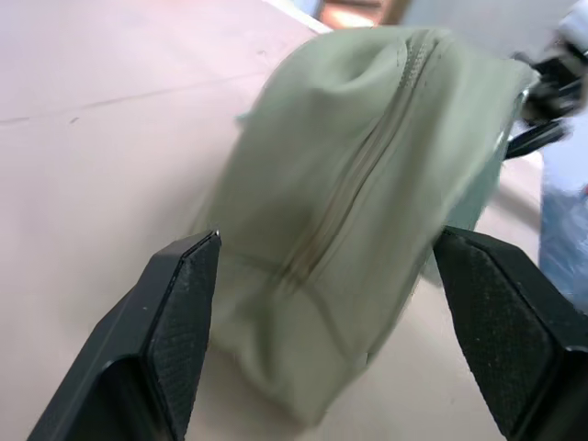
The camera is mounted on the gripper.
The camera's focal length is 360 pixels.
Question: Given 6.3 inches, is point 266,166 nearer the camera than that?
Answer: yes

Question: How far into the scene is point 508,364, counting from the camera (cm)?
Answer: 7

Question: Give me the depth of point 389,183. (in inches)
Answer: 4

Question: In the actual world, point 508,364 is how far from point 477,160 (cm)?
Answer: 6

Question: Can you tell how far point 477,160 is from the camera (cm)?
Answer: 10

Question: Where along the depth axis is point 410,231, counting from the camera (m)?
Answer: 0.10

